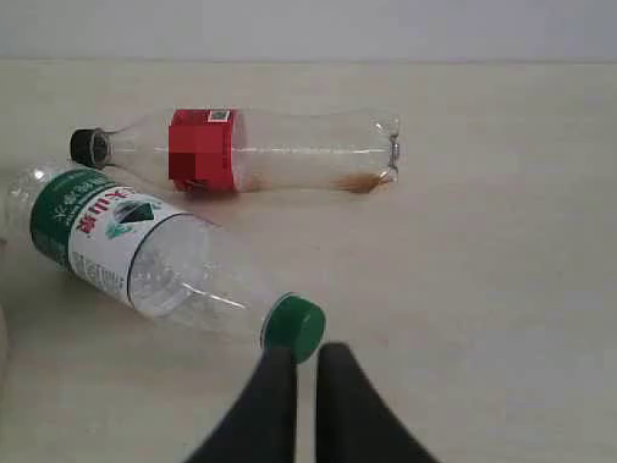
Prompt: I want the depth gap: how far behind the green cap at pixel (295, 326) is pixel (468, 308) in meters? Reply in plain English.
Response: About 0.063 metres further away.

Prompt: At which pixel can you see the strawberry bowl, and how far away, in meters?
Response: There isn't a strawberry bowl in this view.

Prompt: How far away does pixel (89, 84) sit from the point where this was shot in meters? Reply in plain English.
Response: It's 0.628 metres away.

